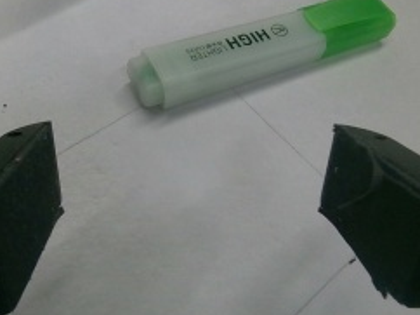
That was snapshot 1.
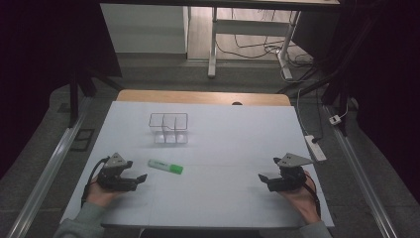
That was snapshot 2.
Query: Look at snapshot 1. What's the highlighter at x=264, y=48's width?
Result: 2.3 cm
